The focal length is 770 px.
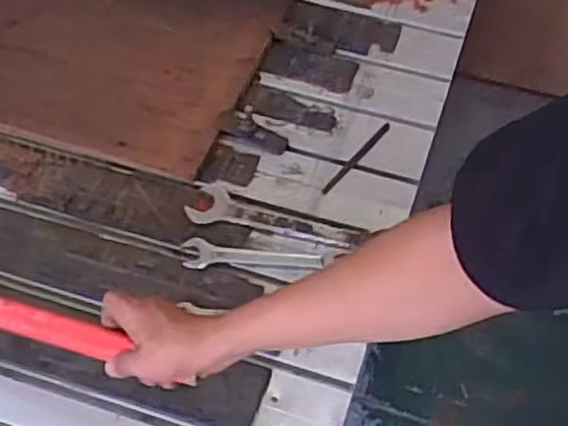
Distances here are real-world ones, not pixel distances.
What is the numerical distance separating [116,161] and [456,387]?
0.950m

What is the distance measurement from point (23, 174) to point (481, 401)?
3.483 feet

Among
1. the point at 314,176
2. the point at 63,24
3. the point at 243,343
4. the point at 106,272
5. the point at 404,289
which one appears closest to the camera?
the point at 404,289

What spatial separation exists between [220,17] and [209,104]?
170mm

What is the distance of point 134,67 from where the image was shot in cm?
106.4

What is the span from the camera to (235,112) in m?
1.028

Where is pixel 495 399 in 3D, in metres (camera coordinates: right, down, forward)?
(0.446, 0.394, 1.592)

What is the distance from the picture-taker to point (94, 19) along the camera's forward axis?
1135 mm

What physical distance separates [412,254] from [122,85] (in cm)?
62.0

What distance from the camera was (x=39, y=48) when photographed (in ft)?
3.589

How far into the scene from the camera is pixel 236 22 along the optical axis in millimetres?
1158

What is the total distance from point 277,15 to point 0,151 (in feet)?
1.496

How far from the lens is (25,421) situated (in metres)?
0.781

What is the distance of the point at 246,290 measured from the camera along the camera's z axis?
2.862ft

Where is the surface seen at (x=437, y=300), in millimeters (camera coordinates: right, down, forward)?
(112, 64, 556)

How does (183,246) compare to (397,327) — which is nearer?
(397,327)

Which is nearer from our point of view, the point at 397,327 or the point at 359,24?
the point at 397,327

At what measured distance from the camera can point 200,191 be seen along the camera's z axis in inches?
37.70

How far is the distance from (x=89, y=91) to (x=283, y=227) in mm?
339

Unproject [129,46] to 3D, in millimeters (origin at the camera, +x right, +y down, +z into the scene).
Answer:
(-217, -234, 1094)

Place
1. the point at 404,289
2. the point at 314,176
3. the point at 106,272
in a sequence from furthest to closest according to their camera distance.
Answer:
the point at 314,176, the point at 106,272, the point at 404,289

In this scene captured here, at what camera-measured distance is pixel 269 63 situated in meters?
1.094

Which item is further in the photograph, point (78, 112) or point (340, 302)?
point (78, 112)
